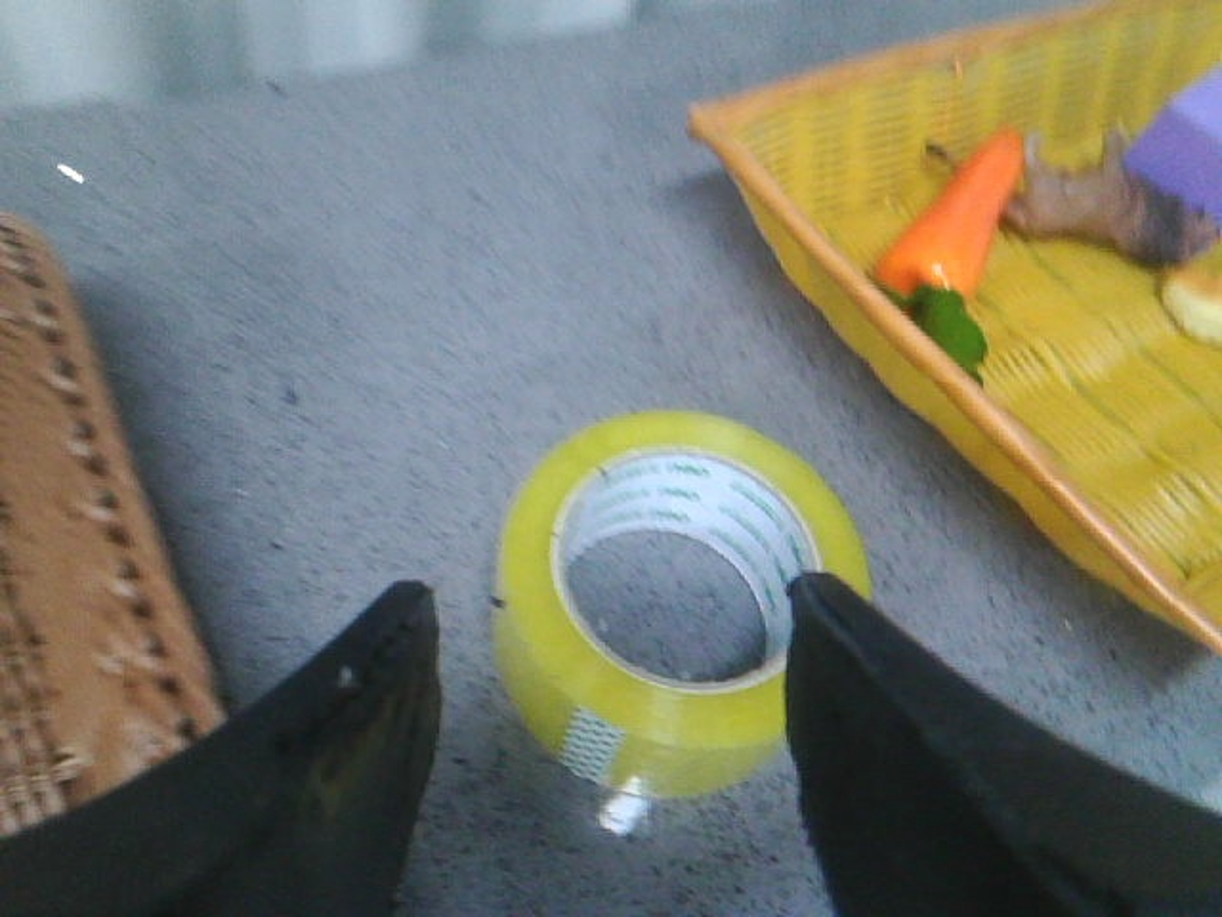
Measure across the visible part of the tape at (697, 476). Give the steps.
True size ≈ 11.9 cm
Opposite edges: (564, 762), (757, 434)
Size in the image = √((757 − 564)² + (762 − 434)²) = 381 px
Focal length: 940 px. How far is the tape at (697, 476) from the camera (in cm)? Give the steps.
Depth = focal length × true size ÷ size in the image = 940 × 11.9 ÷ 381 = 29.4 cm
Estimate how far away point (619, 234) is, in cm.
42.9
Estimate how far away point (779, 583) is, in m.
0.315
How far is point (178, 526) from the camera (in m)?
0.310
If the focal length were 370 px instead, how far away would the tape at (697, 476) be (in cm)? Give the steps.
Depth = focal length × true size ÷ size in the image = 370 × 11.9 ÷ 381 = 11.6 cm
